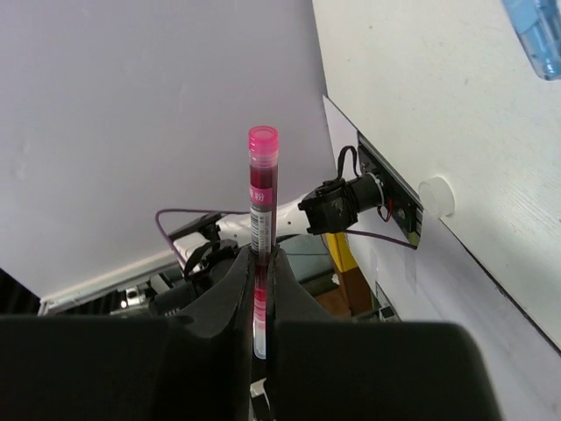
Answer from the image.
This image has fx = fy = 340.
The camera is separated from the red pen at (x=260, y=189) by 115 mm.
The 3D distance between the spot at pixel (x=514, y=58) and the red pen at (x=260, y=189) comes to 254 mm.
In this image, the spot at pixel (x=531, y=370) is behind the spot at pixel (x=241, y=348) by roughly 318 mm.
